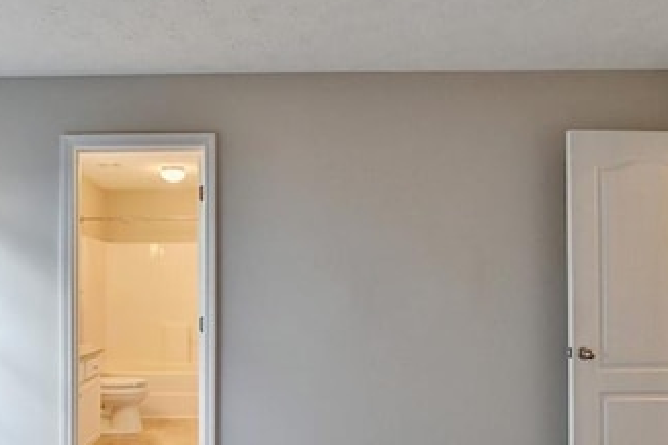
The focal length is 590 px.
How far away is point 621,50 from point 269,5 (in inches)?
71.9

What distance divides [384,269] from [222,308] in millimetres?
895

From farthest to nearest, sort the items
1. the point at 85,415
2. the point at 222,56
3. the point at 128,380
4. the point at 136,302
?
the point at 136,302 → the point at 128,380 → the point at 85,415 → the point at 222,56

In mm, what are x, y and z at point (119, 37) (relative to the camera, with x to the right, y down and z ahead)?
(-1000, -842, 2722)

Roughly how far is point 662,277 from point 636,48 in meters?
1.15

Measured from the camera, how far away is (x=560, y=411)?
3.27 metres

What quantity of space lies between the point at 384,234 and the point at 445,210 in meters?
0.36

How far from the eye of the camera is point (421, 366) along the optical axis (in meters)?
3.20

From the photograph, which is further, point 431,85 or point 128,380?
point 128,380

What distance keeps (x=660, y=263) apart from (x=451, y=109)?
4.35 ft

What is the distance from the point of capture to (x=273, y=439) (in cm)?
304

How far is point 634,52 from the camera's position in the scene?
10.9 feet

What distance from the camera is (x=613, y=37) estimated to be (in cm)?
311

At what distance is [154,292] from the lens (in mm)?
6119

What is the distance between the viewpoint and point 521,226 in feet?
11.1

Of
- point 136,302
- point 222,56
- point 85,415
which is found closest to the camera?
point 222,56

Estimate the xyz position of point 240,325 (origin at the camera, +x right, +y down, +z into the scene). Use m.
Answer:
(-0.51, 0.55, 3.10)

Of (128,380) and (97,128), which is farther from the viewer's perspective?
(128,380)

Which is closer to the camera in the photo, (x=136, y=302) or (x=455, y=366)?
(x=455, y=366)

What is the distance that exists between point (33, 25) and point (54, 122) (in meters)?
0.68

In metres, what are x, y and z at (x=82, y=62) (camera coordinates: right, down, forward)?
(-1.29, -0.81, 2.98)

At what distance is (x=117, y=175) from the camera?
18.0 ft

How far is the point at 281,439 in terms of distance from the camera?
120 inches
